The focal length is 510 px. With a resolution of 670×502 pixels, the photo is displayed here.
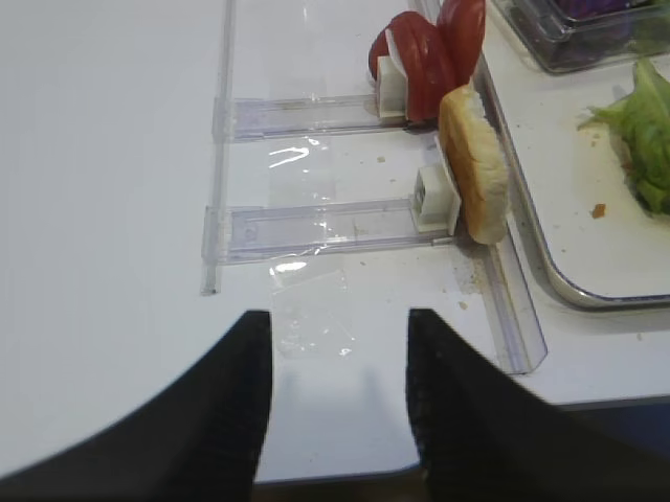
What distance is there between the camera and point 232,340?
100 mm

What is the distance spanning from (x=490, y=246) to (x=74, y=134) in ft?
0.99

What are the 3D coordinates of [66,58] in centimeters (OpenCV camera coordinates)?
(-22.2, -13.9, 42.5)

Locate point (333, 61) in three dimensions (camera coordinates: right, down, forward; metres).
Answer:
(-0.002, -0.135, 0.418)

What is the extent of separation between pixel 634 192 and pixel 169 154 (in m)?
0.31

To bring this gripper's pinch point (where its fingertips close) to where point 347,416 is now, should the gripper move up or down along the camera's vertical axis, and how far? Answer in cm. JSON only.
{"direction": "down", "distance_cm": 6.9}

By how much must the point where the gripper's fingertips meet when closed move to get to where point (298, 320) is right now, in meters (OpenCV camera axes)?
(-0.022, 0.026, 0.173)

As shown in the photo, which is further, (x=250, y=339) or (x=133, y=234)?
(x=133, y=234)

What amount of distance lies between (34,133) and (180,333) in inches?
8.07

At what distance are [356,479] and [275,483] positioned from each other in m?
0.04

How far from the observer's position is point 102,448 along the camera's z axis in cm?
6.5

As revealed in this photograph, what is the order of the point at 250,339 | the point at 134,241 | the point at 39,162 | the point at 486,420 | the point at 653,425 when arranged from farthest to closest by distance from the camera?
the point at 39,162, the point at 134,241, the point at 653,425, the point at 250,339, the point at 486,420

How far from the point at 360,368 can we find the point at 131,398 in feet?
0.40

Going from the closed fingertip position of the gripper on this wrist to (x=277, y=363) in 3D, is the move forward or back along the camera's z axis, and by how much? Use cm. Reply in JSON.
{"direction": "forward", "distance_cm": 15.9}

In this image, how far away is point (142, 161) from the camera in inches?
14.24

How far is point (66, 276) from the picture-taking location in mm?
312

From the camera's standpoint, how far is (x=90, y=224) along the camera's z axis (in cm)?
33.3

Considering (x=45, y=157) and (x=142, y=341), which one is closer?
(x=142, y=341)

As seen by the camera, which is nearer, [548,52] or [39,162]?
[39,162]

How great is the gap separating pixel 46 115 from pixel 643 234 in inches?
16.58

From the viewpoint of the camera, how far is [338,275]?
1.013 feet

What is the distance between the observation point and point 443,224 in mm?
311

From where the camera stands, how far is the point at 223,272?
0.31 m

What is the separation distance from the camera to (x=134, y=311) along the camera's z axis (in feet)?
0.98

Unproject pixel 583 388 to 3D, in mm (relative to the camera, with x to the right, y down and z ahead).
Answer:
(129, 84, 270)

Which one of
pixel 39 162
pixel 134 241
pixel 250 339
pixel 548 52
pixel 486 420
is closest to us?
pixel 486 420

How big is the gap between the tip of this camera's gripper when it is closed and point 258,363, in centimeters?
2.5
